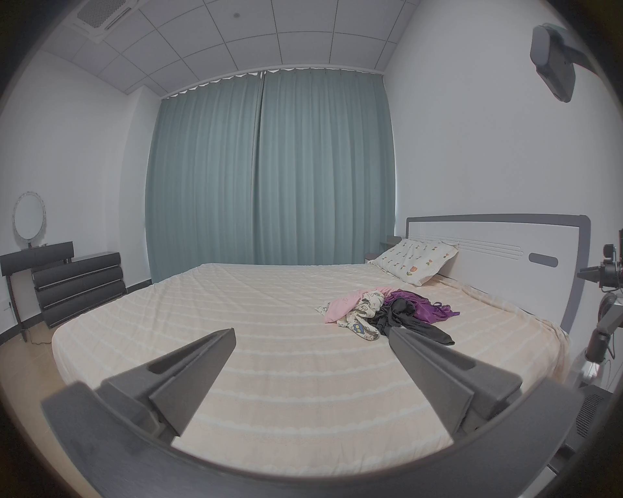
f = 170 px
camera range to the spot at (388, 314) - 57.6 centimetres
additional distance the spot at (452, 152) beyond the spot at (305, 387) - 53.1 centimetres
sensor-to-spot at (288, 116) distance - 166.3 centimetres
